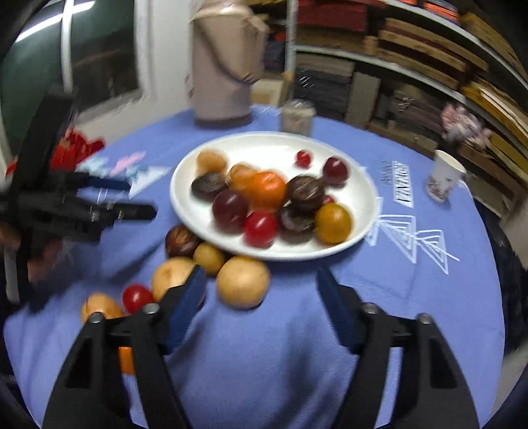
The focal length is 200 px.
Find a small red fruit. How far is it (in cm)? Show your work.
Position in the image: (261, 227)
Endpoints: (244, 227), (277, 232)
Size in the image = sqrt((277 - 244)^2 + (232 - 227)^2) = 33 px
Actual size ≈ 3.0 cm
Depth = focal length * actual size / size in the image = 200 * 3.0 / 33 = 18.2 cm
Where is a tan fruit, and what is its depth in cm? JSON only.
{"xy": [243, 280], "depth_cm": 14.7}
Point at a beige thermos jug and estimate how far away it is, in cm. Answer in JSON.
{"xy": [237, 55], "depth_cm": 34.2}
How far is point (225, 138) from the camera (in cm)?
31.2
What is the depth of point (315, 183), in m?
0.189
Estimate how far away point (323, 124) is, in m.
0.497
